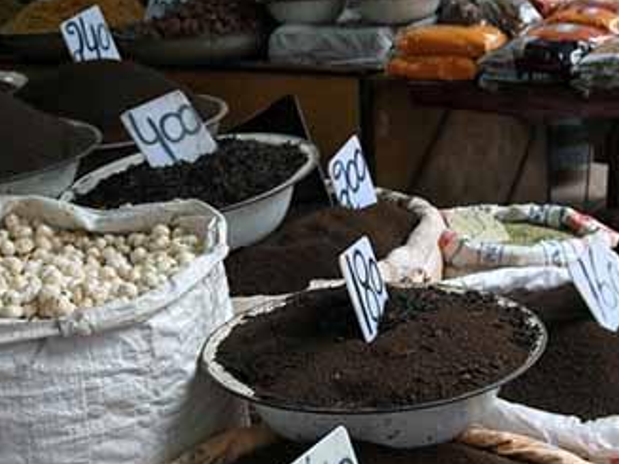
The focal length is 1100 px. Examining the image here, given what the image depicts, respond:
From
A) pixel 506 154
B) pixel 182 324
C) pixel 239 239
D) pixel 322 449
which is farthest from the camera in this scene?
pixel 506 154

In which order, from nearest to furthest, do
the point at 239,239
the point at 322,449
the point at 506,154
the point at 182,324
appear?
the point at 322,449, the point at 182,324, the point at 239,239, the point at 506,154

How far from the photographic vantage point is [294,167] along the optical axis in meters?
1.89

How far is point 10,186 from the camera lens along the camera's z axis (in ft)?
5.88

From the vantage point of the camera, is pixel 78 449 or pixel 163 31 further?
pixel 163 31

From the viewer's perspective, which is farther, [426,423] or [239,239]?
[239,239]

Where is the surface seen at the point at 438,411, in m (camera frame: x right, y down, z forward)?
(0.14, 0.19, 1.19)

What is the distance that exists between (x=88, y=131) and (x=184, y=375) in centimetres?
82

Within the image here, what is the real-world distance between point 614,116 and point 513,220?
1.74ft

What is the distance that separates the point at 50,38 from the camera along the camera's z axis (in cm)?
309

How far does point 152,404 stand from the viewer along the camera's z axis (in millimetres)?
1269

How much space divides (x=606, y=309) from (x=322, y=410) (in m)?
0.46

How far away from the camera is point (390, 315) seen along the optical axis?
53.7 inches

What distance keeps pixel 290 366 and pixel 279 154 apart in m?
0.74

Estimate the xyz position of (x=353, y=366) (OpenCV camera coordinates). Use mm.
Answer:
(49, 151, 1246)

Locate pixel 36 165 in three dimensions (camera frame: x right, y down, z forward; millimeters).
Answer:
(-443, -108, 1817)

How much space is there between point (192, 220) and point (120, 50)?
160 centimetres

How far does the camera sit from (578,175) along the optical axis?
403 centimetres

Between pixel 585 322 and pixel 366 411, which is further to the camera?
pixel 585 322

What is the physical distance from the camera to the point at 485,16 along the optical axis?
2.84 meters

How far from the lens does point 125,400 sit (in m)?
1.24

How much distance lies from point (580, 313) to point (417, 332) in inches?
12.0

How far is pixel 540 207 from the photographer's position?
2178 millimetres
